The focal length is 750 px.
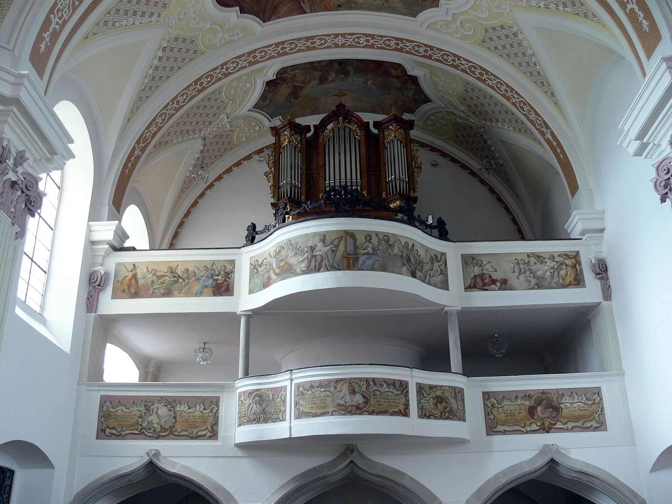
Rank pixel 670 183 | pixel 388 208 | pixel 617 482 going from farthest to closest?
pixel 388 208
pixel 617 482
pixel 670 183

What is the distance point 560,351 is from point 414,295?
500 cm

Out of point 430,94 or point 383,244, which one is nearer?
point 383,244

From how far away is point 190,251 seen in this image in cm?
1380

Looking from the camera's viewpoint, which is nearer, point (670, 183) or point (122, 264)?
point (670, 183)

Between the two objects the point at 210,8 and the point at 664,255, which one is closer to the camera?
the point at 664,255

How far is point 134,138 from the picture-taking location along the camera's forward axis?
14445 millimetres

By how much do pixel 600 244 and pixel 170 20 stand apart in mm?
8743

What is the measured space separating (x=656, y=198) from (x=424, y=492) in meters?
5.83

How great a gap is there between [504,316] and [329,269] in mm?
3731

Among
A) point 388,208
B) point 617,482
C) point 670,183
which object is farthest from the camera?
point 388,208

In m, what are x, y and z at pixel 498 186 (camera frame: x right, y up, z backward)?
(3.74, 1.51, -17.23)

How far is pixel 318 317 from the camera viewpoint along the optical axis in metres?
14.1

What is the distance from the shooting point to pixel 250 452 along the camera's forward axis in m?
12.4

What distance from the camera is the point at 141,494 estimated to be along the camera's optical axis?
14547 mm

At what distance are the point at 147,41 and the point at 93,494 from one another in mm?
7823

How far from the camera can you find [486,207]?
17.2 m

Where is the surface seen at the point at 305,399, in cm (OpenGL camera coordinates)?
(-48, -236, -1196)

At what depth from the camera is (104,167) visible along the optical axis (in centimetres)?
1402

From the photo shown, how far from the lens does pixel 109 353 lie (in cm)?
1552

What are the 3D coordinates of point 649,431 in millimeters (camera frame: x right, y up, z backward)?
(4907, -2814, -11727)

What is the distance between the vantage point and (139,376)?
53.8 ft

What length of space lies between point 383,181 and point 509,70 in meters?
3.23
